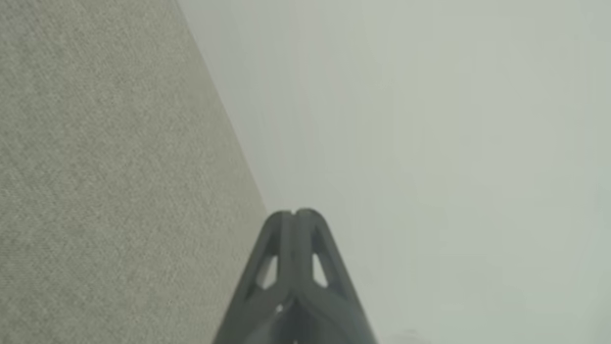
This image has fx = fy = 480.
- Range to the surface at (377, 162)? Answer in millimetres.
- 700 mm.
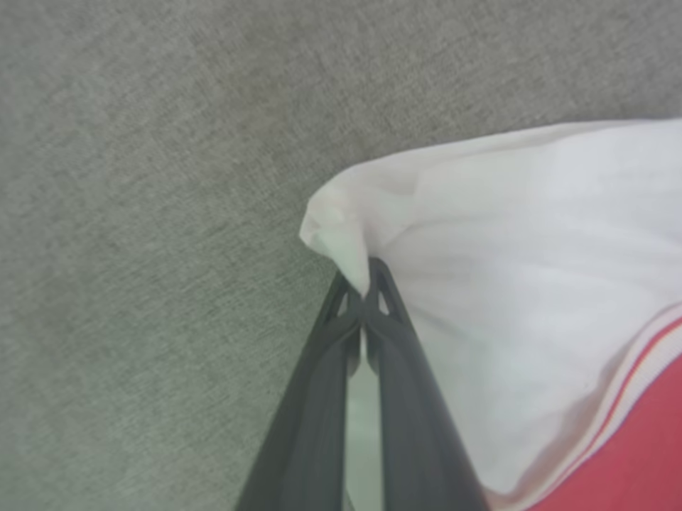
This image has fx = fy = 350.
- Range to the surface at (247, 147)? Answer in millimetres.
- 102 mm.
